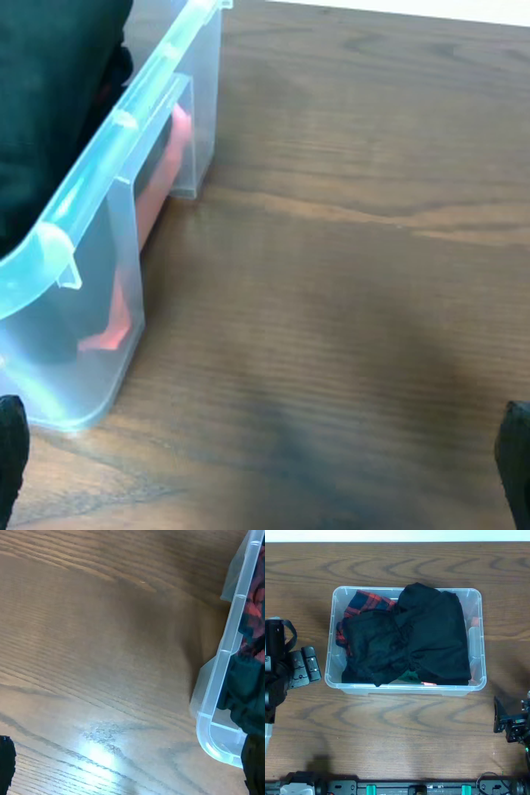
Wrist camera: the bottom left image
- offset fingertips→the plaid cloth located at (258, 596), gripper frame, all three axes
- 12.6 cm right, then 3.0 cm up, then 15.6 cm forward
